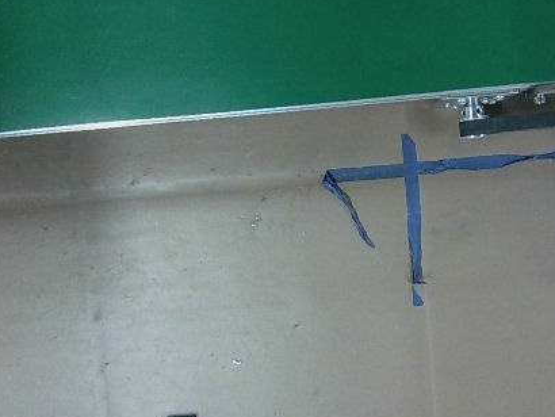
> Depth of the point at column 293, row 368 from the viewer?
Around 0.478 m.
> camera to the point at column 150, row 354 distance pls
Around 0.493 m.
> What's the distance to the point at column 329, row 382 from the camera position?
Around 0.474 m.
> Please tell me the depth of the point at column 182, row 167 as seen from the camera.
Around 0.481 m.
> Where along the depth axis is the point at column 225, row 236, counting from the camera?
Around 0.480 m.
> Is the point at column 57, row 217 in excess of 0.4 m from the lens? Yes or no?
Yes.
